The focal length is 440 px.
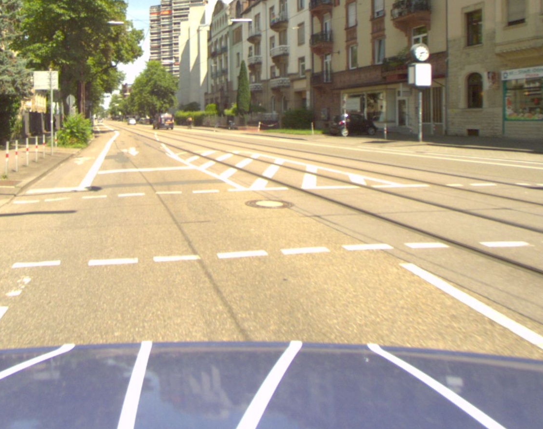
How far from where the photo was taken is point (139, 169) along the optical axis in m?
13.2

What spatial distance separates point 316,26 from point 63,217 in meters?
40.1

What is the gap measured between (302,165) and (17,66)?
43.1ft

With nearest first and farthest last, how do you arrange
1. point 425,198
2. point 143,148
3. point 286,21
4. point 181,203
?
point 181,203 < point 425,198 < point 143,148 < point 286,21

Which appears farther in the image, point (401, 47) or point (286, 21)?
point (286, 21)

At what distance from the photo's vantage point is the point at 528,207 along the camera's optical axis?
9.31 m

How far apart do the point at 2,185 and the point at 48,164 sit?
4.79 m

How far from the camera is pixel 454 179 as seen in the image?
509 inches

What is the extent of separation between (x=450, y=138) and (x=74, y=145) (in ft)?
72.1

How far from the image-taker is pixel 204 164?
49.9 feet

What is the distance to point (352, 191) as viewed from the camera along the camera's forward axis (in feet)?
34.7

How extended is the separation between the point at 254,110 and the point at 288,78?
16.4ft

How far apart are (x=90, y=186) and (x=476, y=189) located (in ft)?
28.8

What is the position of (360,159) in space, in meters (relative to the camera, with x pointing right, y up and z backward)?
(3.07, 2.12, -18.04)

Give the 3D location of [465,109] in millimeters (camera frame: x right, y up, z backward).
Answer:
(10548, 6229, -28687)

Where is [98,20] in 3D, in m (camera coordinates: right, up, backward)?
(-9.32, 10.45, -21.43)

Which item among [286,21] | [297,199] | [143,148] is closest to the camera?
[297,199]

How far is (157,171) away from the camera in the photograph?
13909 mm

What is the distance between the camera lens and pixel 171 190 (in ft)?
32.8

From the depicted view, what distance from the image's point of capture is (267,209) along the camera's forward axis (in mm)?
8207

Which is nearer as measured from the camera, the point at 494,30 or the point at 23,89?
the point at 23,89

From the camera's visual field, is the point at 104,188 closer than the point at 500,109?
Yes

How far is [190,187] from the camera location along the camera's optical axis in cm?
1050
